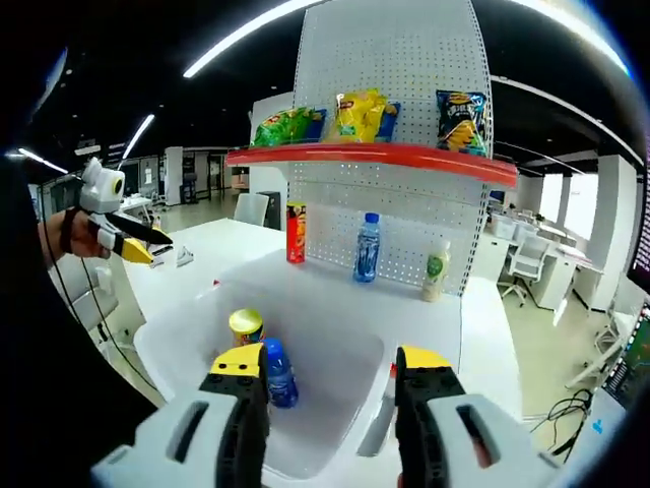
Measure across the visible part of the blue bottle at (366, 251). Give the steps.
Actual size ≈ 20.9 cm
Opposite edges: (363, 282), (372, 212)
Size in the image = sqrt((372 - 363)^2 + (282 - 212)^2) = 71 px
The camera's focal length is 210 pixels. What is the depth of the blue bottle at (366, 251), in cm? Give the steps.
Depth = focal length * actual size / size in the image = 210 * 20.9 / 71 = 61.8 cm
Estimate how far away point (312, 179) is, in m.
0.75
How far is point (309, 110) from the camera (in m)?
0.59
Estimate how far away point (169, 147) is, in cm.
498.1
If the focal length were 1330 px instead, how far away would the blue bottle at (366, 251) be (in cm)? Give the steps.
Depth = focal length * actual size / size in the image = 1330 * 20.9 / 71 = 391.5 cm
